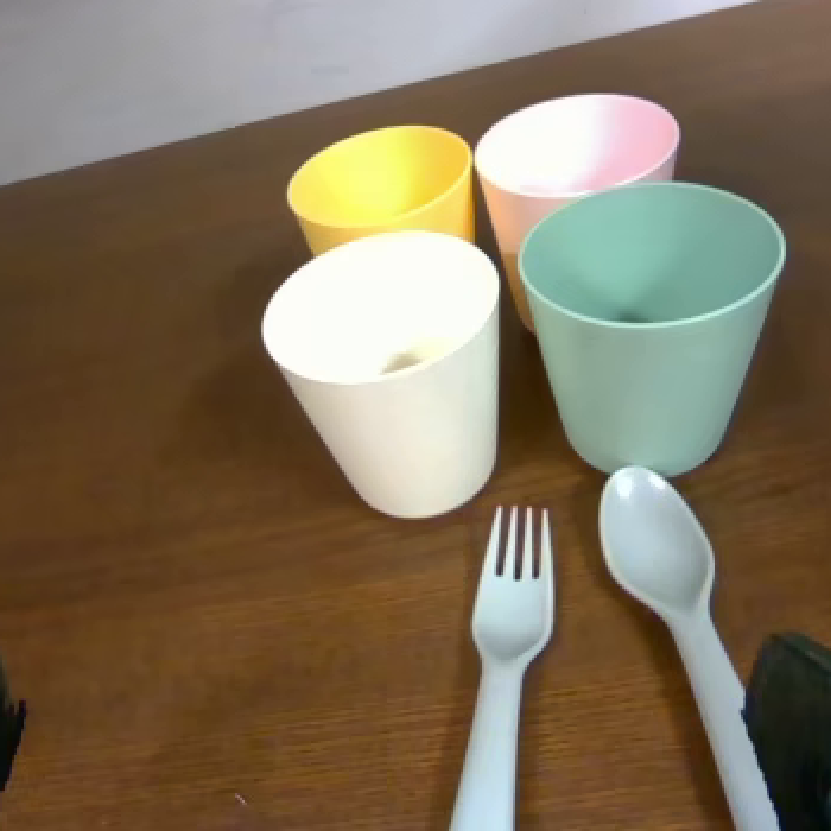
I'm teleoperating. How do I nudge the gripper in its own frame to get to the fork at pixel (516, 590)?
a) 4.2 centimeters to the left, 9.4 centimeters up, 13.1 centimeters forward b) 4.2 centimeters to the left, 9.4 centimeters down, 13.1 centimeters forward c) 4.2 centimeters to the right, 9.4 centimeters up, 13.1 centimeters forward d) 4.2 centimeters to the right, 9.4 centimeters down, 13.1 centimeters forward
d)

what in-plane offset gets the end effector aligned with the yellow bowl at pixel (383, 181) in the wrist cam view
0.4 centimeters to the left, 1.0 centimeters up

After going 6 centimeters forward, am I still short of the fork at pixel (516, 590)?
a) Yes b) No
a)

